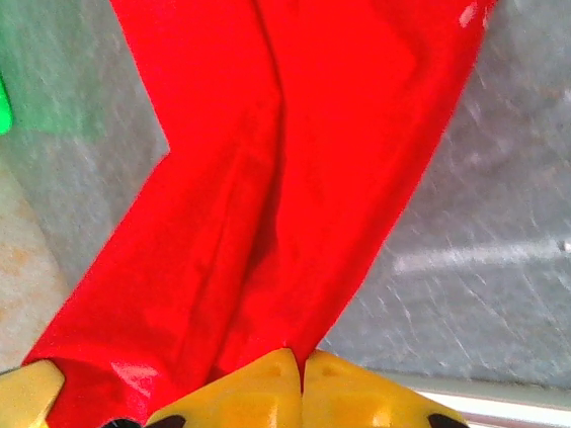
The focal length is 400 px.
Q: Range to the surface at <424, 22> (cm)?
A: The surface at <424, 22> sits about 16.7 cm away.
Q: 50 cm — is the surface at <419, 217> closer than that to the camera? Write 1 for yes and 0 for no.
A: 1
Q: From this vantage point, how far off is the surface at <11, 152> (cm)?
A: 58.3 cm.
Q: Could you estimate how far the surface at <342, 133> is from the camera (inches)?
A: It's 8.0 in away.
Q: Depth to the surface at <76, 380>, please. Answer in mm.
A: It's roughly 207 mm from the lens.
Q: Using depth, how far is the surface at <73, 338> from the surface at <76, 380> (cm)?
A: Roughly 2.2 cm in a straight line.
